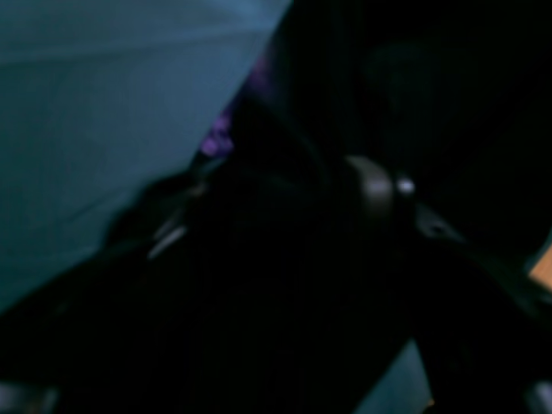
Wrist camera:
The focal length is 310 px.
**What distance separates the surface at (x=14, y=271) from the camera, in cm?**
Approximately 19.4cm.

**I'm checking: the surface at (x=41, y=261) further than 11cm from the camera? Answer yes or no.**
Yes.

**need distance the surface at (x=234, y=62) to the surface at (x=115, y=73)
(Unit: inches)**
Approximately 3.0in.

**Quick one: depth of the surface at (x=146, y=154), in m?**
Approximately 0.201m.

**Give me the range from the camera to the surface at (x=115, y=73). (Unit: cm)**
Approximately 21.2cm.

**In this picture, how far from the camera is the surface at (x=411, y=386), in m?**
Approximately 0.165m.

